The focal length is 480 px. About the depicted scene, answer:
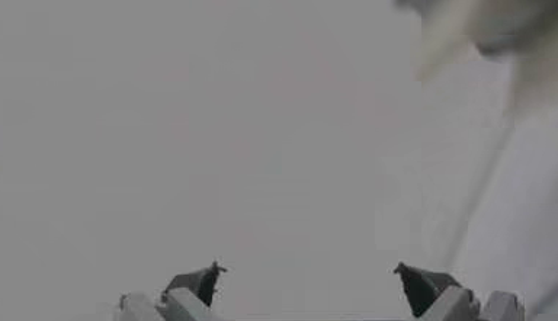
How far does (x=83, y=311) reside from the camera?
60.7 cm

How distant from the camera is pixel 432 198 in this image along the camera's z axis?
61.8 centimetres

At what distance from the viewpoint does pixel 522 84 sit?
555 mm

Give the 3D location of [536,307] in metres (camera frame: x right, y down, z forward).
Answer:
(0.205, 0.117, 0.375)

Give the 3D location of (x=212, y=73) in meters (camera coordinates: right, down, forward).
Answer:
(-0.086, -0.113, 0.622)

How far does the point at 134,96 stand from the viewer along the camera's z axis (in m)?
0.62

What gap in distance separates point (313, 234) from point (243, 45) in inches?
10.26

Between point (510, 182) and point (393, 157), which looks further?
point (393, 157)

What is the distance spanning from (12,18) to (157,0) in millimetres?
191

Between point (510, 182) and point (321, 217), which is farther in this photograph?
point (321, 217)

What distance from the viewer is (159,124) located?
2.029ft

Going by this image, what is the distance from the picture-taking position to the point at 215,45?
0.62 m

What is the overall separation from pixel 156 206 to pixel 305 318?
24.0 centimetres

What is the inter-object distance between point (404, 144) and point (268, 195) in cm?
18.9

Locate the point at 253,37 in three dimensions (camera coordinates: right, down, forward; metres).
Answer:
(-0.033, -0.161, 0.625)

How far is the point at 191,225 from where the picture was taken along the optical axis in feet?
2.01

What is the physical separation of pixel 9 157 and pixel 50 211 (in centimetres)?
8.7

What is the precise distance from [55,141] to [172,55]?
0.18 metres

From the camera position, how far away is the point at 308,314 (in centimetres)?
61.1

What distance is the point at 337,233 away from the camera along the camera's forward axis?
0.62 metres
